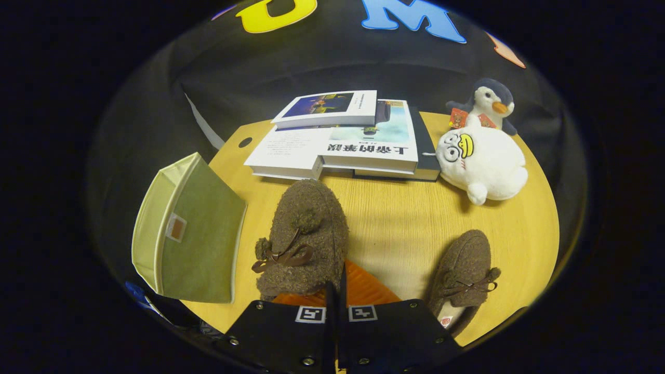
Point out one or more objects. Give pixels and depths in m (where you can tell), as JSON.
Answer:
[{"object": "wooden table", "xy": [400, 218], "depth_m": 0.267}, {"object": "green fabric storage box", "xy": [191, 233]}, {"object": "fuzzy brown shoe", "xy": [306, 229], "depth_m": 0.125}, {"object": "penguin plush", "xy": [491, 104]}, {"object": "white plush duck", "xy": [483, 164]}]

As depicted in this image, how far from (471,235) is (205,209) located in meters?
0.402

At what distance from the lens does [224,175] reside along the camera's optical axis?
0.441 m

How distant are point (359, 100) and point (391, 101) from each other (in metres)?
0.104

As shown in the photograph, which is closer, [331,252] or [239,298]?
[331,252]

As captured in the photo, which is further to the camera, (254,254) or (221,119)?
(221,119)

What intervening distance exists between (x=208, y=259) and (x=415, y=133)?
1.598 feet

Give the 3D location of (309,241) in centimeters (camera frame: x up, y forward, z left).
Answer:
(-4.1, 12.1, 2.2)

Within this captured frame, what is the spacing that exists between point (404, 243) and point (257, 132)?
63.9 cm

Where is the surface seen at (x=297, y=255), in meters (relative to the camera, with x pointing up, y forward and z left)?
(-0.050, 0.111, 0.029)

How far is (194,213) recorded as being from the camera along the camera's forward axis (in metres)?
0.192

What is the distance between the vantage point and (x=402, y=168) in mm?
264

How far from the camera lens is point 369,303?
0.241 feet

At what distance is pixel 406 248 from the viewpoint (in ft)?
0.769

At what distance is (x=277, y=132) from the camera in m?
0.366

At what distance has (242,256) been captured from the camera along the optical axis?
0.271 m

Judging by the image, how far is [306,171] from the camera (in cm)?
28.1

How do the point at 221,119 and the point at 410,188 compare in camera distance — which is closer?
the point at 410,188
